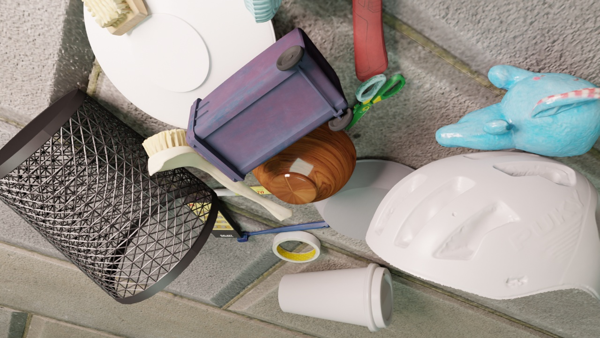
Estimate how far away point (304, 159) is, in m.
0.526
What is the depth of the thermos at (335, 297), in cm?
89.2
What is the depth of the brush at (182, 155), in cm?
62.8
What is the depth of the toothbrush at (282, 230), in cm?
81.2
